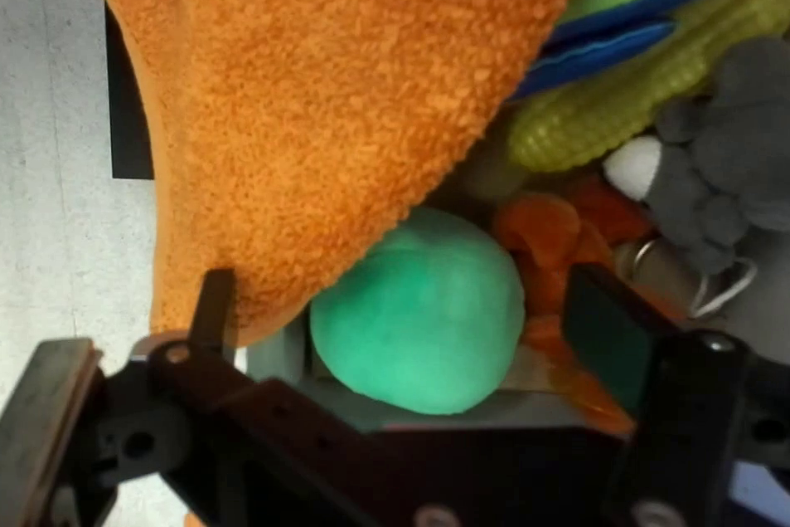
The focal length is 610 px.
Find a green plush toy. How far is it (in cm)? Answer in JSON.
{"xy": [419, 310], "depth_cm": 17.4}
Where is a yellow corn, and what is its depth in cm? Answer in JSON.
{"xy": [654, 86], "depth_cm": 18.0}
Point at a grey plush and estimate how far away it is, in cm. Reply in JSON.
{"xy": [763, 138], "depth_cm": 16.1}
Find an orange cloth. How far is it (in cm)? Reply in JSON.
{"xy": [339, 95], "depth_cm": 13.5}
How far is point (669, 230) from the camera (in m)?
0.190
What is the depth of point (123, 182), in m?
0.797
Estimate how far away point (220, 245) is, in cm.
15.5
